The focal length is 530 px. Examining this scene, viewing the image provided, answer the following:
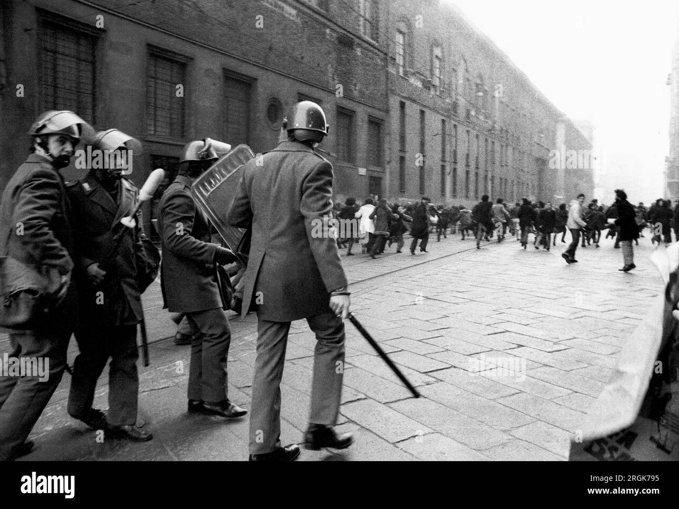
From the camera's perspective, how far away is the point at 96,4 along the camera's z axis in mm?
9739

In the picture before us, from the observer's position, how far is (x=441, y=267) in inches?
399

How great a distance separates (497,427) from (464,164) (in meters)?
29.2

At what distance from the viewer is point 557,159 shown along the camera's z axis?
193 feet

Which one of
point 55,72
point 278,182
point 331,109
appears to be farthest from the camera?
point 331,109

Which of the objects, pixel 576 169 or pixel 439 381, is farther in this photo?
pixel 576 169

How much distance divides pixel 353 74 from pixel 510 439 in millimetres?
17587

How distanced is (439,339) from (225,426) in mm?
2353

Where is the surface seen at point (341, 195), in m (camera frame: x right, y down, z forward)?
(0.06, -2.00, 18.14)

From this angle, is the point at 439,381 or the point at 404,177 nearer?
the point at 439,381

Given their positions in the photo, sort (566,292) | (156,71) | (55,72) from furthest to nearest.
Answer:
(156,71), (55,72), (566,292)

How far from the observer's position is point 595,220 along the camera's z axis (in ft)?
56.4

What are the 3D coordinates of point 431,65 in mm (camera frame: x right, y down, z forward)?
(4393, -9014, 25433)

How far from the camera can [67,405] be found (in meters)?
2.93

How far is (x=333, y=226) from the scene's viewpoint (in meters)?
2.35

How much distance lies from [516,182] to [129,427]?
44531 millimetres

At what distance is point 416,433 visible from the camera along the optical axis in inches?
105

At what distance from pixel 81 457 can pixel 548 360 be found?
10.3ft

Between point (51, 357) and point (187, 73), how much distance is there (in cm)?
1071

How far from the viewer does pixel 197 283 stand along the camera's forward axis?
294 centimetres

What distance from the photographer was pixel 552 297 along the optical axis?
6.68 m

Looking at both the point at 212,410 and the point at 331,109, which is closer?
the point at 212,410

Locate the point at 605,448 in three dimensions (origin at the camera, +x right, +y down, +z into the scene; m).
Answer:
(0.66, 0.48, 1.32)
